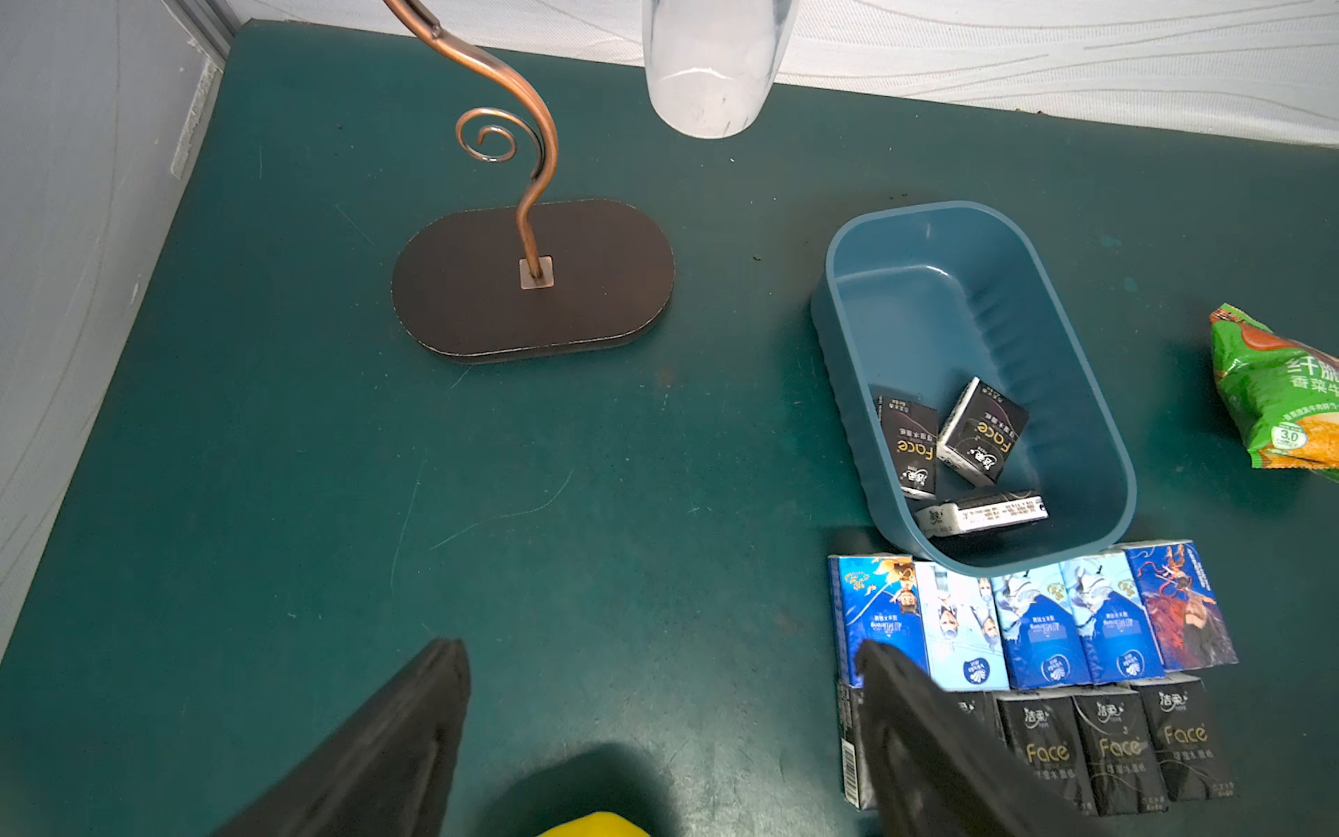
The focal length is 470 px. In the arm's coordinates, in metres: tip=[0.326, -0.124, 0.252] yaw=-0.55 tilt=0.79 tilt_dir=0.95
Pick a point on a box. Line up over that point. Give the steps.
Box: at (1118, 640)
Spot straight below the gripper: (641, 602)
Gap right in the picture ≈ 0.312 m
Gap up in the picture ≈ -0.025 m
Picture right, in the arm's axes = (cos(yaw), sin(yaw)) = (cos(-0.55), sin(-0.55)) = (0.853, -0.523)
Picture up, in the arm's axes = (-sin(yaw), cos(yaw)) = (0.523, 0.853)
Move = gap right × picture right + gap up × picture up = 0.312 × (0.853, -0.523) + (-0.025) × (0.523, 0.853) = (0.253, -0.185) m
Target = tip + move = (0.326, -0.124) + (0.253, -0.185) = (0.579, -0.309) m
Length of the move = √(0.253² + (-0.185)²) = 0.313 m
Lined up before moving (within 0.02 m)? 0.313 ≥ 0.02, so no
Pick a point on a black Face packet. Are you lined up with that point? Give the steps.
Black Face packet: at (1183, 727)
Spot straight below the gripper: (641, 602)
Gap right in the picture ≈ 0.345 m
Gap up in the picture ≈ -0.073 m
Picture right, in the arm's axes = (cos(yaw), sin(yaw)) = (cos(-0.55), sin(-0.55)) = (0.853, -0.523)
Picture up, in the arm's axes = (-sin(yaw), cos(yaw)) = (0.523, 0.853)
Move = gap right × picture right + gap up × picture up = 0.345 × (0.853, -0.523) + (-0.073) × (0.523, 0.853) = (0.256, -0.243) m
Target = tip + move = (0.326, -0.124) + (0.256, -0.243) = (0.582, -0.367) m
Length of the move = √(0.256² + (-0.243)²) = 0.353 m
Lined up (within 0.02 m)? 0.353 ≥ 0.02, so no
